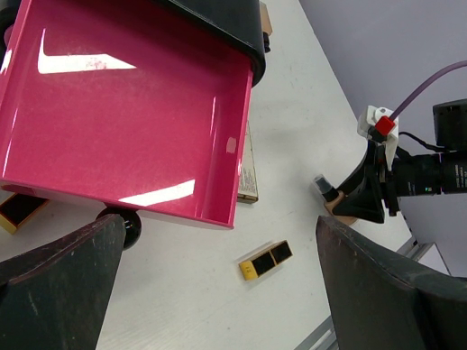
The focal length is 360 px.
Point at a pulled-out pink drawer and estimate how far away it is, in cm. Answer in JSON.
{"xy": [118, 108], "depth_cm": 26.2}
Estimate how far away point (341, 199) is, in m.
0.57
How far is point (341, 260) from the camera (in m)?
0.12
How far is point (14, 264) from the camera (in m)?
0.09
